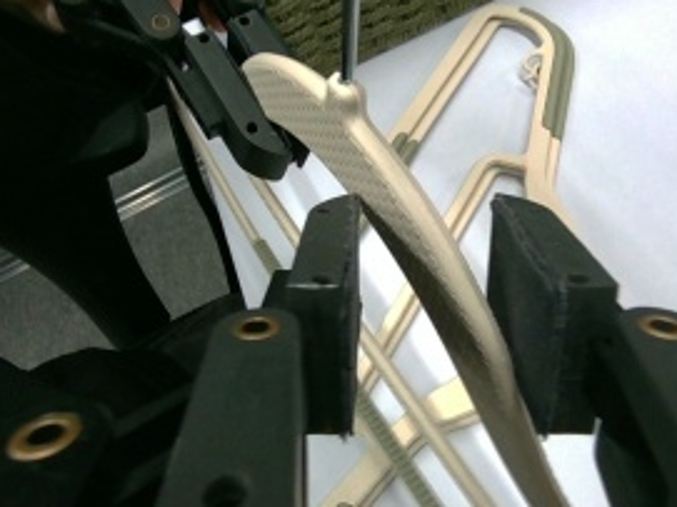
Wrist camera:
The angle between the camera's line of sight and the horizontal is 50°.
